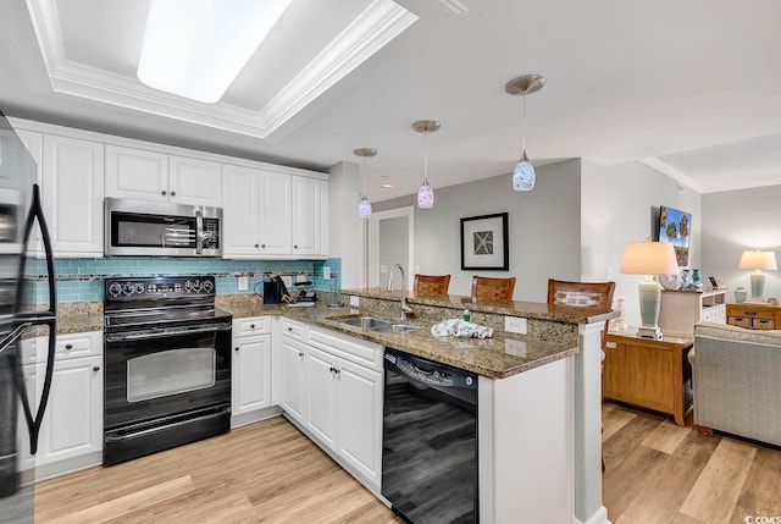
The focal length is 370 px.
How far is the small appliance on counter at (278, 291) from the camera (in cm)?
351.6
